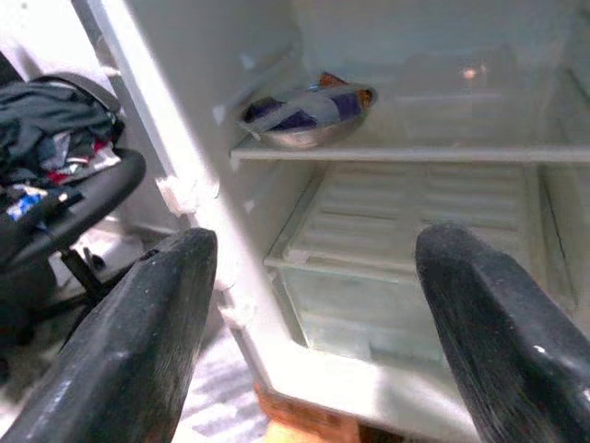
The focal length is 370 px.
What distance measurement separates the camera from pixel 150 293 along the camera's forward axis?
0.214 ft

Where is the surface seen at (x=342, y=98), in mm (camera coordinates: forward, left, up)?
(443, -59, 143)

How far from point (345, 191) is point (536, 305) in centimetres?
56.7

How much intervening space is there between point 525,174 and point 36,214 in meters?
0.929

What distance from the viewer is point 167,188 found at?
39.1 centimetres

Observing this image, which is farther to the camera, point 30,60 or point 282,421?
point 30,60

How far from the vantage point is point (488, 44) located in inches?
19.56

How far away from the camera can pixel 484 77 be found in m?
0.521

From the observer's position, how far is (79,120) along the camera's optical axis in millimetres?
895

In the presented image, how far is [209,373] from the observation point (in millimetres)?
955

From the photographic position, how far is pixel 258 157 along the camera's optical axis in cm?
43.5

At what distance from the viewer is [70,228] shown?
2.700ft

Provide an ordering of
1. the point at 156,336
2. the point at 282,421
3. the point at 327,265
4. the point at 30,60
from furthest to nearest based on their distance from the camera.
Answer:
the point at 30,60 > the point at 282,421 > the point at 327,265 > the point at 156,336

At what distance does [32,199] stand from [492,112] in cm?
89.2

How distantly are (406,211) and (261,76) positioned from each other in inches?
11.13

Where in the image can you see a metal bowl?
(309, 138)

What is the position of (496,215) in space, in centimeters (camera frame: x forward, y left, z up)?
(51.0, -28.1, 0.3)

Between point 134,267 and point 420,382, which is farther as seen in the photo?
point 420,382
